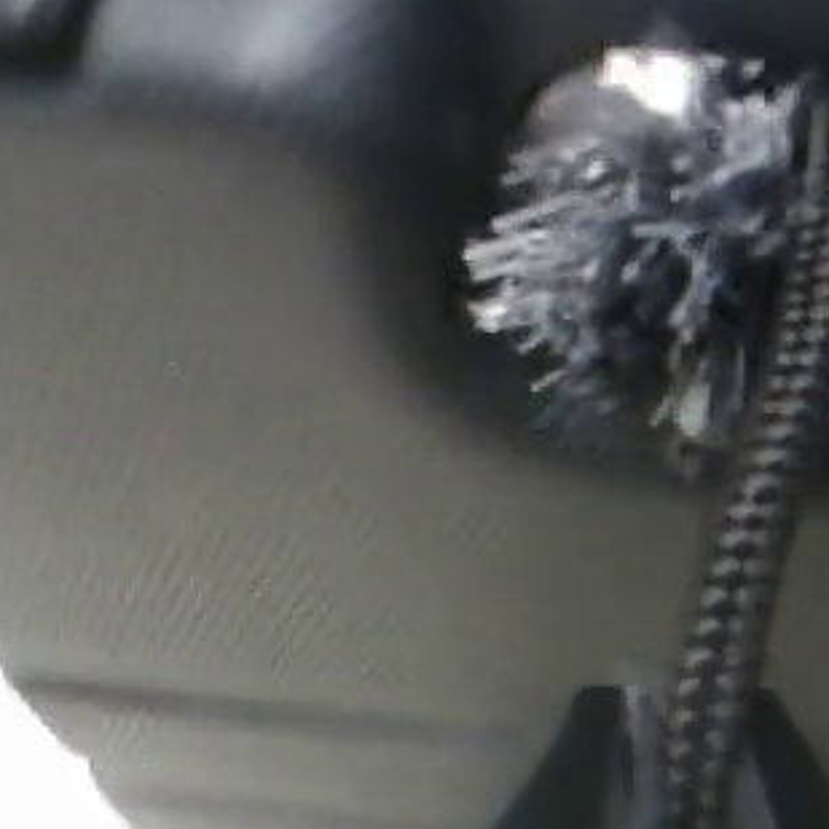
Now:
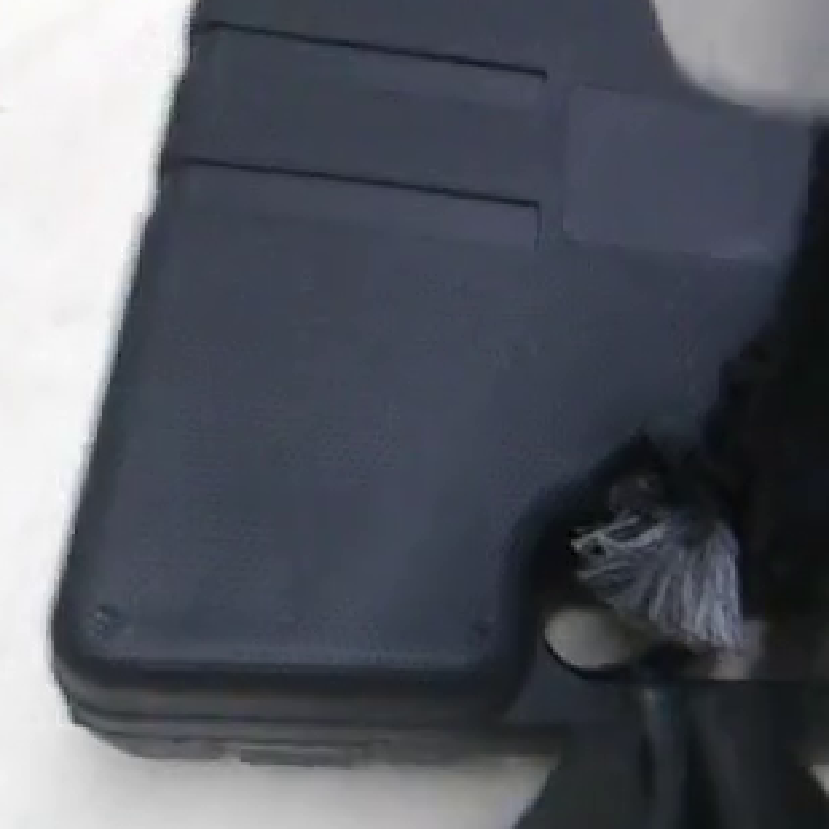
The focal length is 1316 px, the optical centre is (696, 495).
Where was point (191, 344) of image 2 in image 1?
out of view
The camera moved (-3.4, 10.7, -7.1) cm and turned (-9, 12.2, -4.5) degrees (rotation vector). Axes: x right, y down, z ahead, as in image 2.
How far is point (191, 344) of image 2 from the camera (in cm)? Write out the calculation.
In image 1: out of view, so can't triangulate
Depth ≈ 25.5 cm
